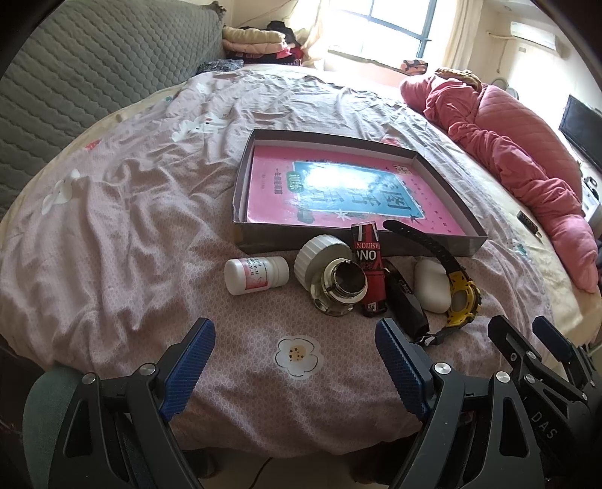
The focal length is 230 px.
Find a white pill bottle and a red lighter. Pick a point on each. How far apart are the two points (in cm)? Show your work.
White pill bottle: at (256, 275), depth ≈ 16.9 cm
Red lighter: at (371, 271), depth ≈ 18.6 cm
Difference across the image ≈ 9.1 cm
Depth difference = 18.6 - 16.9 = 1.7 cm
Total distance = √(difference across the image² + depth difference²) = √(9.1² + 1.7²) = 9.3 cm
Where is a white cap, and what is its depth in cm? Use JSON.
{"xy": [315, 255], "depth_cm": 17.7}
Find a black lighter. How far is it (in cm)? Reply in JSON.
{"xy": [406, 301], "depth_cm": 18.2}
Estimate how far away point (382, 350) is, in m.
0.100
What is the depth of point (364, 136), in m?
0.452
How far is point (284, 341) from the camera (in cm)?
16.5
